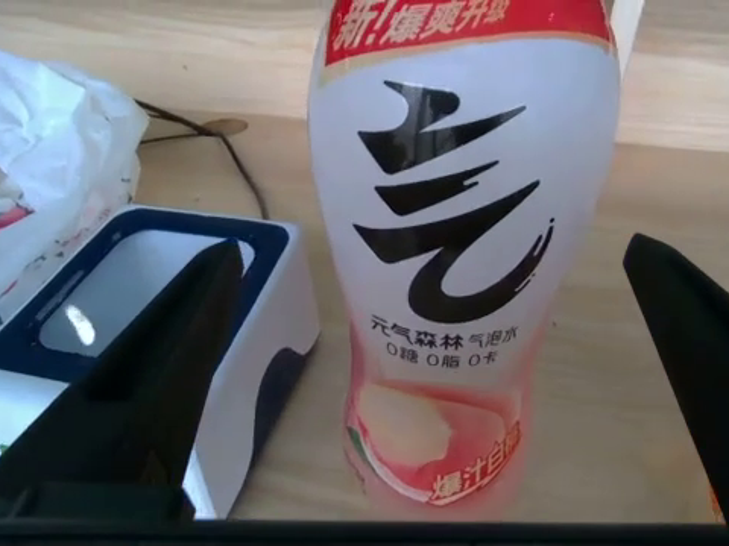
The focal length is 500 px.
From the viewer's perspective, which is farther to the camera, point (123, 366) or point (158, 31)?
point (158, 31)

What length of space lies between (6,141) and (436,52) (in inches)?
16.85

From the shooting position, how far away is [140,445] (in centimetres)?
7.5

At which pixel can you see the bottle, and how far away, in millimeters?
[457,260], 97 millimeters

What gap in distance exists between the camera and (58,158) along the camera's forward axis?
1.219 ft

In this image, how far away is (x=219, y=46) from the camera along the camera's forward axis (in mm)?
497

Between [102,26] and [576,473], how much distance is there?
1.893ft

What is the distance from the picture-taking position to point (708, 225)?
32.9 cm

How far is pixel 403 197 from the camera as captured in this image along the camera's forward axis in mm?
91

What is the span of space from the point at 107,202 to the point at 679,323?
1.047 feet

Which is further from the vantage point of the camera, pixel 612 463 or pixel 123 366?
pixel 612 463

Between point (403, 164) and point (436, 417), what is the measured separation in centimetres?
7.3

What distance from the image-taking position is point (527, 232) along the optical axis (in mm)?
94

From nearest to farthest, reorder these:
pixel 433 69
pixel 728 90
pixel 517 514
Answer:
pixel 433 69 < pixel 517 514 < pixel 728 90

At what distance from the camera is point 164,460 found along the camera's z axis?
8.2cm

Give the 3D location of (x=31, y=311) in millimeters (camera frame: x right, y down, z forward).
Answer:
(-125, 15, 197)

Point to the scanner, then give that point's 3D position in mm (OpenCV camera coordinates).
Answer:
[145, 349], at (-37, 13, 86)

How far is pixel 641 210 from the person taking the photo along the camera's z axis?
348mm

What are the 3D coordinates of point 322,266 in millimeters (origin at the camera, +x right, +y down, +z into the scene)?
(-26, -4, 314)
